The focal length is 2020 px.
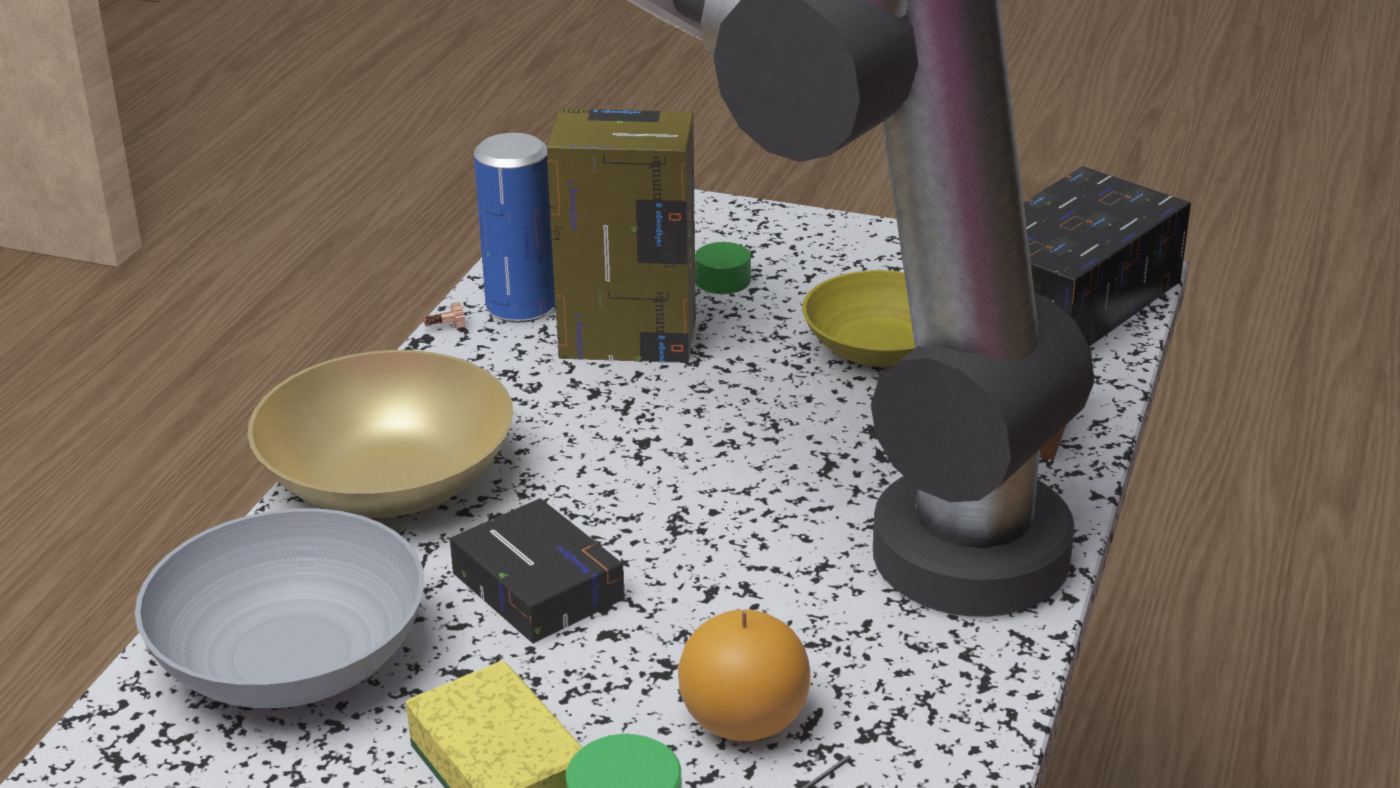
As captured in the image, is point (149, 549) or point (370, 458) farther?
point (149, 549)

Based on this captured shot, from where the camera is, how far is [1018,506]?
3.931 ft

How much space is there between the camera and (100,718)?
3.727 ft

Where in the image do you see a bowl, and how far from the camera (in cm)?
(862,316), 149.5 cm

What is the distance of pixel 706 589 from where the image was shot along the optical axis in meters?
1.230

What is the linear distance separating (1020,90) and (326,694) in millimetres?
2605

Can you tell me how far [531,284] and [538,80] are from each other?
7.001 ft

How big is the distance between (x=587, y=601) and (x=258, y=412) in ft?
0.889

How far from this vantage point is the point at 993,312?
44.47 inches

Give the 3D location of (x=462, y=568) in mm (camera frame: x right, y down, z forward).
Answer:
(-145, 106, 1230)

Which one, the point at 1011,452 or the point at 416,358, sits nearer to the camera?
the point at 1011,452

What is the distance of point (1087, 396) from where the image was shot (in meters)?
1.203

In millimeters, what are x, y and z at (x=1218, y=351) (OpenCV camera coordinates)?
(709, -58, 2761)

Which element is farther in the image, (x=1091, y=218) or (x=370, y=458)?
(x=1091, y=218)

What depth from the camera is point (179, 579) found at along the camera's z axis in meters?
1.187

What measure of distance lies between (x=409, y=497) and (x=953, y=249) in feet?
1.226

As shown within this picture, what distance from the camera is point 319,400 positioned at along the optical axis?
135.9 cm

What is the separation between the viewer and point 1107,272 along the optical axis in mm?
1445
